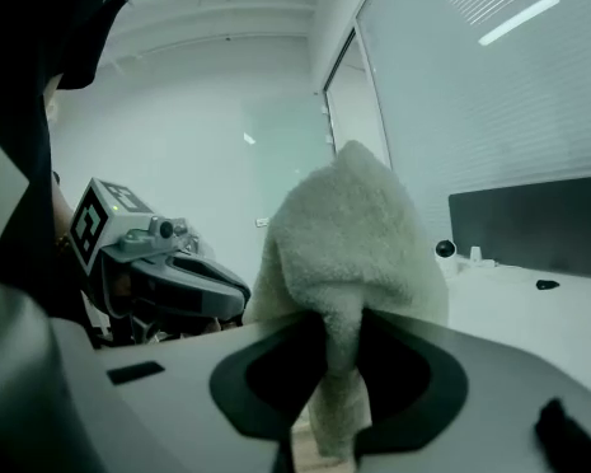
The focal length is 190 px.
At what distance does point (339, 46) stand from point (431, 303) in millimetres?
2041

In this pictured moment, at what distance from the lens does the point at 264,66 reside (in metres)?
1.855

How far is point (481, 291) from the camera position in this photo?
1.094ft

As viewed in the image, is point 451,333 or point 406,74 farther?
point 406,74

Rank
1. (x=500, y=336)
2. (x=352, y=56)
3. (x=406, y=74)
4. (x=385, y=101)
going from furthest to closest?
(x=352, y=56) > (x=385, y=101) > (x=406, y=74) > (x=500, y=336)

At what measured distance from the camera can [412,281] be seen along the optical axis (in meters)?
0.089

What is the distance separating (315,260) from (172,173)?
2.477 meters

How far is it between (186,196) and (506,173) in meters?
2.505

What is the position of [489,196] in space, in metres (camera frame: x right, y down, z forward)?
(0.582, -0.112, 0.387)

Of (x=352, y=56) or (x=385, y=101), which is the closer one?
(x=385, y=101)

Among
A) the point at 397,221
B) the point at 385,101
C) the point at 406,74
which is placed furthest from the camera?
the point at 385,101

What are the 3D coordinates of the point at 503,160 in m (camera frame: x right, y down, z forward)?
(0.611, -0.219, 0.332)

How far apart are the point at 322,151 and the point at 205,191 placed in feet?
4.355

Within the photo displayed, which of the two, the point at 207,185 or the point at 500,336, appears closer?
the point at 500,336

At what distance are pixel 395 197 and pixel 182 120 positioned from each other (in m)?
2.667

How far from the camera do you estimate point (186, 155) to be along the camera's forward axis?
6.507ft

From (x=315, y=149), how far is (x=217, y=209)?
4.007 ft

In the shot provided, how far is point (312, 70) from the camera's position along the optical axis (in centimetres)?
185.8

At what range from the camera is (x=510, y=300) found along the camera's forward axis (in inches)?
9.87

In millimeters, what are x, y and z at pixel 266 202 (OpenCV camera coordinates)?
(-311, -347, 2016)

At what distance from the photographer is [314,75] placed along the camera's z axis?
1.847m

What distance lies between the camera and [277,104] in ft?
6.224

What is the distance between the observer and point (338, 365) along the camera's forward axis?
0.327 ft
